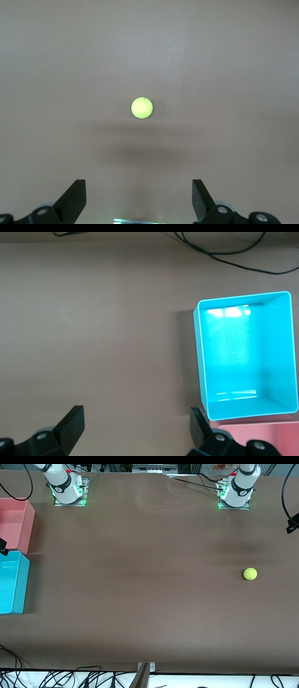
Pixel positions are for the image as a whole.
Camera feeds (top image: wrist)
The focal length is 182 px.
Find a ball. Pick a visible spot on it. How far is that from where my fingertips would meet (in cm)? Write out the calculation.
Where the fingertips would meet: at (139, 182), depth ≈ 16.4 cm
Ball: at (142, 107), depth ≈ 55.9 cm
Ahead = object depth − fingertip depth = 55.9 − 16.4 = 39.5 cm
Right of the fingertips ≈ -1.5 cm
Down from the fingertips ≈ -8.2 cm
Distance = √(ahead² + right² + down²) = √(39.5² + (-1.5)² + (-8.2)²) = 40.4 cm
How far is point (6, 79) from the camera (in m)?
0.582
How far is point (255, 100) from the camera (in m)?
0.586
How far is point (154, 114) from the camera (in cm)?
59.8
